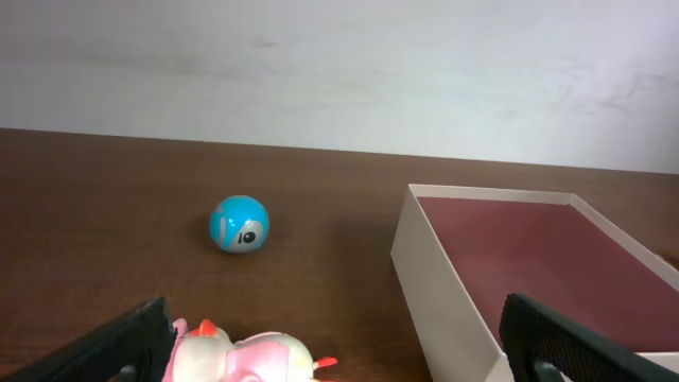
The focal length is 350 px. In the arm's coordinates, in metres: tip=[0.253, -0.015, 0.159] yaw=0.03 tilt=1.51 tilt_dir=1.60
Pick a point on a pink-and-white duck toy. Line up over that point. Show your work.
Pink-and-white duck toy: at (270, 357)
Where the gripper would land: below the picture
Offset right in the picture ≈ -0.028 m
Offset up in the picture ≈ 0.067 m
Picture right, in the arm's axes = (cos(yaw), sin(yaw)) = (cos(0.03), sin(0.03)) = (1.000, 0.030)
Picture up, in the arm's axes = (-sin(yaw), cos(yaw)) = (-0.030, 1.000)
Move = offset right × picture right + offset up × picture up = -0.028 × (1.000, 0.030) + 0.067 × (-0.030, 1.000) = (-0.030, 0.066) m
Target = tip + move = (0.253, -0.015) + (-0.030, 0.066) = (0.223, 0.051) m
Length of the move = √((-0.030)² + 0.066²) = 0.072 m
Lined up to begin with (within 0.02 m)? 0.072 ≥ 0.02, so no
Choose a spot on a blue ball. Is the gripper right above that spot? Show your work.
Blue ball: at (239, 219)
Where the gripper would land: below the picture
Offset right in the picture ≈ -0.084 m
Offset up in the picture ≈ 0.210 m
Picture right, in the arm's axes = (cos(yaw), sin(yaw)) = (cos(0.03), sin(0.03)) = (1.000, 0.030)
Picture up, in the arm's axes = (-sin(yaw), cos(yaw)) = (-0.030, 1.000)
Move = offset right × picture right + offset up × picture up = -0.084 × (1.000, 0.030) + 0.210 × (-0.030, 1.000) = (-0.090, 0.207) m
Target = tip + move = (0.253, -0.015) + (-0.090, 0.207) = (0.163, 0.192) m
Length of the move = √((-0.090)² + 0.207²) = 0.226 m
Lined up (within 0.02 m)? 0.226 ≥ 0.02, so no
